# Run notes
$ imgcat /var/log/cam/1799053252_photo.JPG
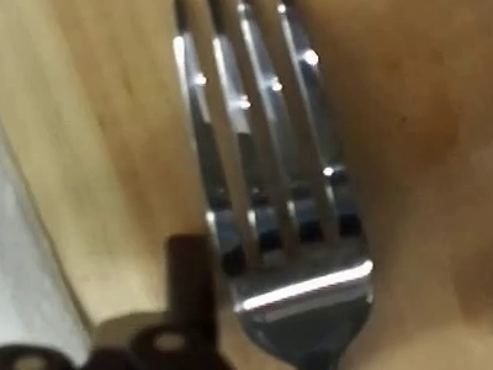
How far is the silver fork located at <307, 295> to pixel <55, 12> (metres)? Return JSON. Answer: {"value_m": 0.069}
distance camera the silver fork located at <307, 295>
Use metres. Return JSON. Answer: {"value_m": 0.165}
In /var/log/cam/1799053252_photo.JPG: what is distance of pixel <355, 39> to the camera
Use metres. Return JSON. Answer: {"value_m": 0.164}
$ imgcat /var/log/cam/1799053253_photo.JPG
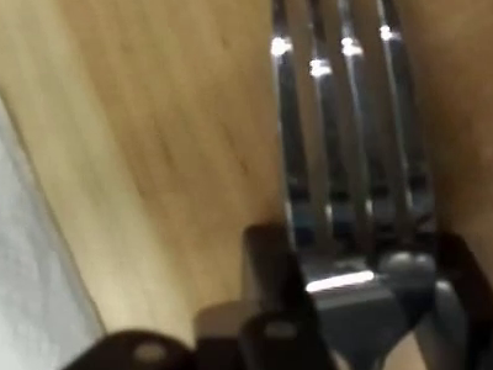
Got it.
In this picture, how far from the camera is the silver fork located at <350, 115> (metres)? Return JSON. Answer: {"value_m": 0.163}
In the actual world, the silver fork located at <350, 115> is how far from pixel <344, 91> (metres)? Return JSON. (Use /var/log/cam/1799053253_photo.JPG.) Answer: {"value_m": 0.004}
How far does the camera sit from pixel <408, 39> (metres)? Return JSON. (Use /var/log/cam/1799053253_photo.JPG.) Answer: {"value_m": 0.167}
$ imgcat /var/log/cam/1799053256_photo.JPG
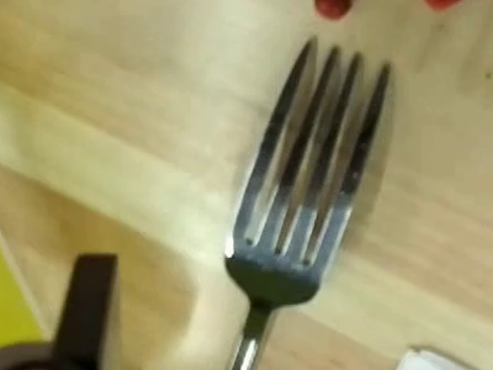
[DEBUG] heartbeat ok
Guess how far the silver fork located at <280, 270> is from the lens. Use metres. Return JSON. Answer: {"value_m": 0.230}
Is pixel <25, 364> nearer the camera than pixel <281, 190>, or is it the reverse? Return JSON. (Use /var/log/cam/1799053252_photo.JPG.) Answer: {"value": "pixel <25, 364>"}
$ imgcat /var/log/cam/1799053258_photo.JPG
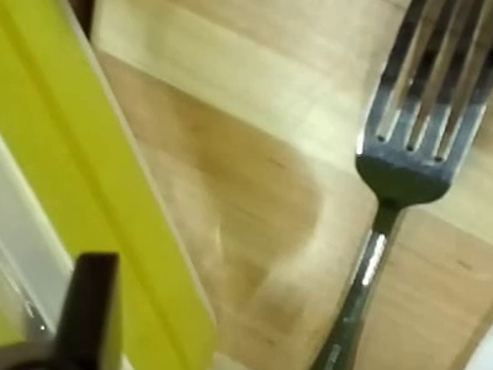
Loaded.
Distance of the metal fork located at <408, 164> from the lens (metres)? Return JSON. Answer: {"value_m": 0.232}
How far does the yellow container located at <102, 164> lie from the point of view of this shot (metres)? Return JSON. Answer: {"value_m": 0.245}
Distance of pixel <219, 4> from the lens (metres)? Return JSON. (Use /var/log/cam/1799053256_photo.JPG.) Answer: {"value_m": 0.206}
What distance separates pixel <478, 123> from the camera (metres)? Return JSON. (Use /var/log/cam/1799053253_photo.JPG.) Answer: {"value_m": 0.170}
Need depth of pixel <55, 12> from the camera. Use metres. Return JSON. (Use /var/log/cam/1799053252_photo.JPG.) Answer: {"value_m": 0.164}
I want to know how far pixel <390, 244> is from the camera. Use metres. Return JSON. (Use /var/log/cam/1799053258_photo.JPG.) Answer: {"value_m": 0.264}
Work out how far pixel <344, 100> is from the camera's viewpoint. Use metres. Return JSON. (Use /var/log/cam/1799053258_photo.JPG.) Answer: {"value_m": 0.242}
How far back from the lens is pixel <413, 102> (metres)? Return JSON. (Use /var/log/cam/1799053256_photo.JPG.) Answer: {"value_m": 0.203}
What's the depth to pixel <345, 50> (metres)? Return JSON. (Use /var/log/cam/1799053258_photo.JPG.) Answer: {"value_m": 0.232}
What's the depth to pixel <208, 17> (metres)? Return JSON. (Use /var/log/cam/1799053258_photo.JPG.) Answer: {"value_m": 0.244}
